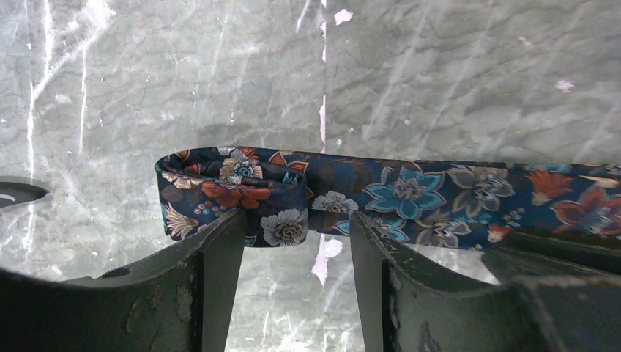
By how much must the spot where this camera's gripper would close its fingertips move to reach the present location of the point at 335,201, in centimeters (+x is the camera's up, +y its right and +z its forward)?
(0.5, 1.9, 1.7)

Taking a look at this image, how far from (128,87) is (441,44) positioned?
0.532ft

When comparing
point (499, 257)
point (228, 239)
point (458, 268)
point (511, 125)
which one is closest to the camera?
point (228, 239)

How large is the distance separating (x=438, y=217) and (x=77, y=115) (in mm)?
206

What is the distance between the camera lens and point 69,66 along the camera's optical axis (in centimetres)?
16.7

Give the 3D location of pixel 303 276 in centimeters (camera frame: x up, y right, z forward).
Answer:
(-6.2, -0.4, 19.9)

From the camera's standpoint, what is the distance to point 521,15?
14.4 centimetres

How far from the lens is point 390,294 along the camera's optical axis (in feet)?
0.25

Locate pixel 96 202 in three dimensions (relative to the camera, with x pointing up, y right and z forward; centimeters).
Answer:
(-1.5, -13.1, 19.3)

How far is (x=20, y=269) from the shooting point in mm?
215

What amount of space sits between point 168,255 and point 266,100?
100 mm

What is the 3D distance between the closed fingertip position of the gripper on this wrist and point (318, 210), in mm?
24

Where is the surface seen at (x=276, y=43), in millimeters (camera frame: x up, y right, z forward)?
(66, -16, 156)

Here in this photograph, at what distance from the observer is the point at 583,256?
0.12 metres

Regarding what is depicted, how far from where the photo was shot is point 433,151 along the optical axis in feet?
0.55

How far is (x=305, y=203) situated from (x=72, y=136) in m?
0.14

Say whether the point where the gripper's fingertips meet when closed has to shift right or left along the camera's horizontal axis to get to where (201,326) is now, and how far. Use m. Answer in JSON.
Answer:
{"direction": "left", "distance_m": 0.025}

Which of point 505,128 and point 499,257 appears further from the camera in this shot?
point 505,128

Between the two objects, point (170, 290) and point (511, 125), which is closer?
point (170, 290)

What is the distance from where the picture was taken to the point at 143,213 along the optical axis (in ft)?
0.63

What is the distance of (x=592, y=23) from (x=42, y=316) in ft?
0.69

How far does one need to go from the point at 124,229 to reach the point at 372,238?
0.547ft

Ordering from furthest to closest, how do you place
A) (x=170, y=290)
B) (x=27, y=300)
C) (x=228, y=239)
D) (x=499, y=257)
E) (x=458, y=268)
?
(x=458, y=268), (x=499, y=257), (x=228, y=239), (x=170, y=290), (x=27, y=300)

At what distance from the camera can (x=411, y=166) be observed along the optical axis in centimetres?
15.7

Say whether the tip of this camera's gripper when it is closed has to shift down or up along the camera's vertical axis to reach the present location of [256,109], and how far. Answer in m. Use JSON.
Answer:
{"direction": "up", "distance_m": 0.053}

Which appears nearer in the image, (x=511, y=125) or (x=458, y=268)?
(x=511, y=125)

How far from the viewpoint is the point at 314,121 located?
0.547 feet
